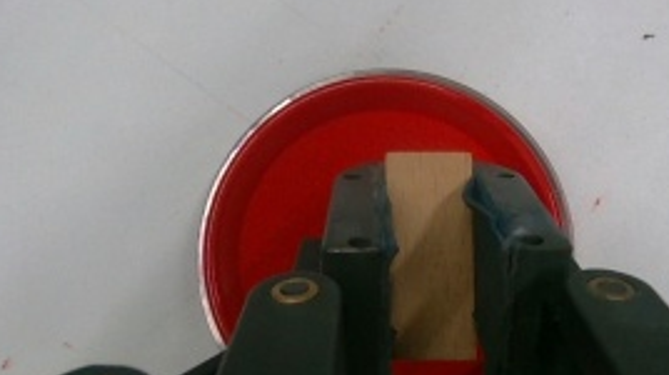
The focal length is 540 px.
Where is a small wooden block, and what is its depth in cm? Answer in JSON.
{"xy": [430, 271], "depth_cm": 10.0}
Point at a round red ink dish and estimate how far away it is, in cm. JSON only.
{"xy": [368, 113], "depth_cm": 11.8}
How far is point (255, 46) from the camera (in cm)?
13.4
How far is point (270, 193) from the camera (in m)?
0.116
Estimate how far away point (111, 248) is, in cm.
13.1
